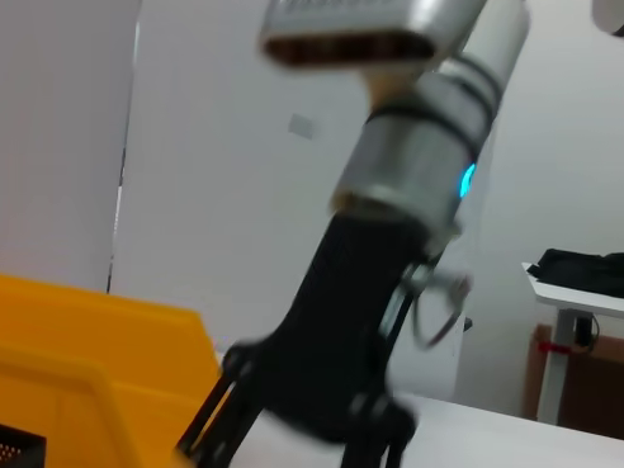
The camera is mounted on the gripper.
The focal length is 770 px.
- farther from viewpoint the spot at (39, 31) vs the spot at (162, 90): the spot at (162, 90)
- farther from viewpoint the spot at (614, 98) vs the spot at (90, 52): the spot at (614, 98)
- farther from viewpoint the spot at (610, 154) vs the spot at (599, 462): the spot at (610, 154)
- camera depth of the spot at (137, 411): 55.0 centimeters
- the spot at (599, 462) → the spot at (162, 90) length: 58.4 centimeters
